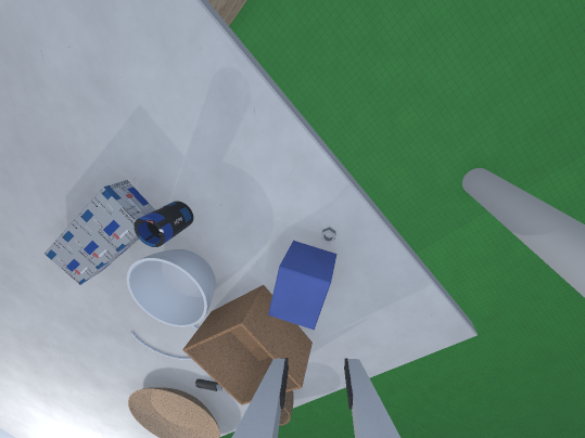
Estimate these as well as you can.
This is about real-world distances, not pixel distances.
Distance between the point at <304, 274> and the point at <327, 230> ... 0.063 m
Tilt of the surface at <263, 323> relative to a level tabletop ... 90 degrees
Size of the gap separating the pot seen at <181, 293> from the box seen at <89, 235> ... 0.025 m
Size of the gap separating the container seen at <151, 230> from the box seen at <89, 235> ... 0.010 m
